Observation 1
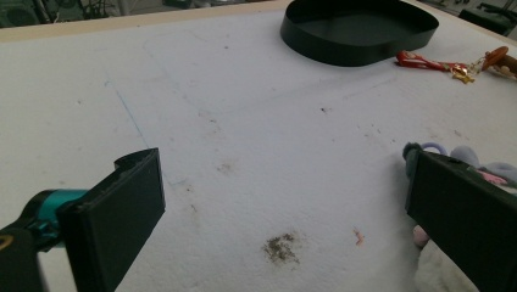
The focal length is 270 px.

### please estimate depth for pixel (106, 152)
21 centimeters

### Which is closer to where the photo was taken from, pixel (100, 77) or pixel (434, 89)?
pixel (100, 77)

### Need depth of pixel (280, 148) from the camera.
23 centimeters

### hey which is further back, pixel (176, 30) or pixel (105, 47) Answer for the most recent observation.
pixel (176, 30)

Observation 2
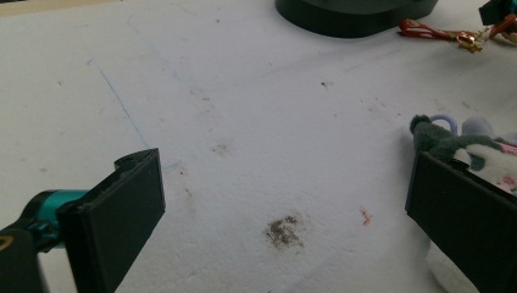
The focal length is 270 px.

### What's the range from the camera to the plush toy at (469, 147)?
15 centimeters

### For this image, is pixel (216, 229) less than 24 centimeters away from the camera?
yes

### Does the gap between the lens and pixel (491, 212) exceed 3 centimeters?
yes

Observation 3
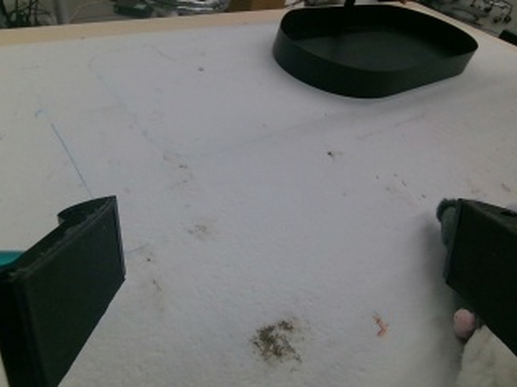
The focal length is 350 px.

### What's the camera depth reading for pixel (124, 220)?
20 centimeters

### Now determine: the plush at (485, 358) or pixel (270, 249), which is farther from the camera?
pixel (270, 249)

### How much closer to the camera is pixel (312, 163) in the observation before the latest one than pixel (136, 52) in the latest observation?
15 centimeters

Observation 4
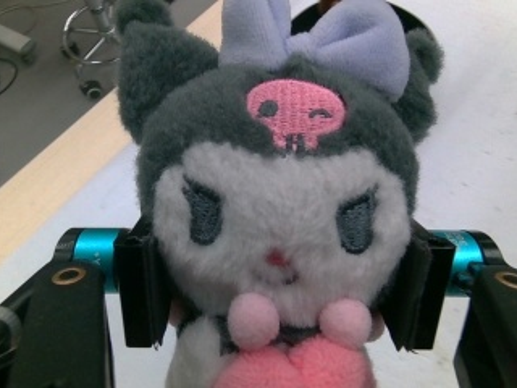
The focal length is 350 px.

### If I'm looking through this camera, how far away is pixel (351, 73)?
7 centimeters

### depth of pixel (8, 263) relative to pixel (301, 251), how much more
24 centimeters

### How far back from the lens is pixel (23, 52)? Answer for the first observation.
28 centimeters

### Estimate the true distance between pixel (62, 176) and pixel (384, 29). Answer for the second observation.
39 centimeters

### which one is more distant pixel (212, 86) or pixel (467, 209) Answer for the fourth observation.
pixel (467, 209)

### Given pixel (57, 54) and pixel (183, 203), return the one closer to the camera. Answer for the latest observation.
pixel (183, 203)

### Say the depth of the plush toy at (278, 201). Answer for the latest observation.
6 centimeters

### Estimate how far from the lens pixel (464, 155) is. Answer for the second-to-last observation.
31 centimeters

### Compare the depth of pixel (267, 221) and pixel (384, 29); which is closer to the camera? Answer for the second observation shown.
pixel (267, 221)

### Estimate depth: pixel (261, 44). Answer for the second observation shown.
30 centimeters

